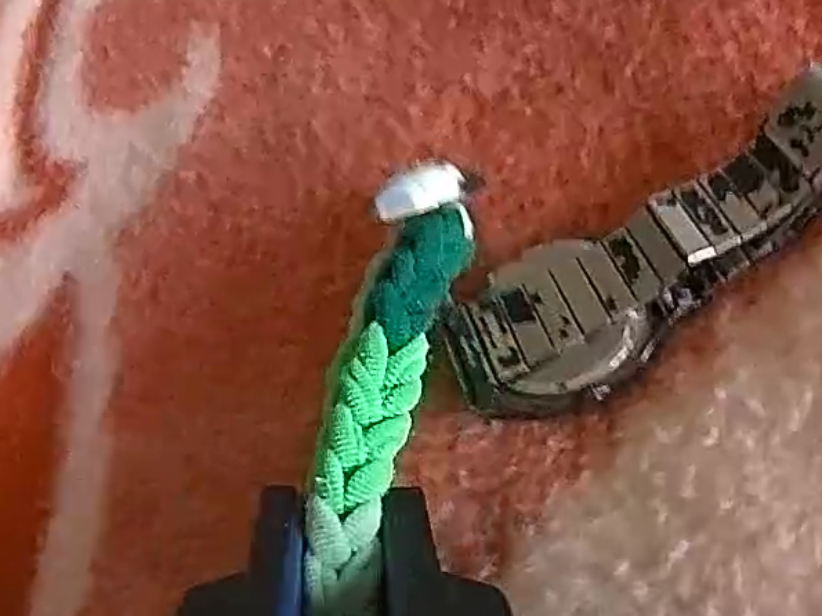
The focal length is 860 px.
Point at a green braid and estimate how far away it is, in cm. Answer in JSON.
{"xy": [379, 395], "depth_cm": 12.1}
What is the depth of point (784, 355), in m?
0.11
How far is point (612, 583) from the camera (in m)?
0.11
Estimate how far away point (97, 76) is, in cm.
27.3
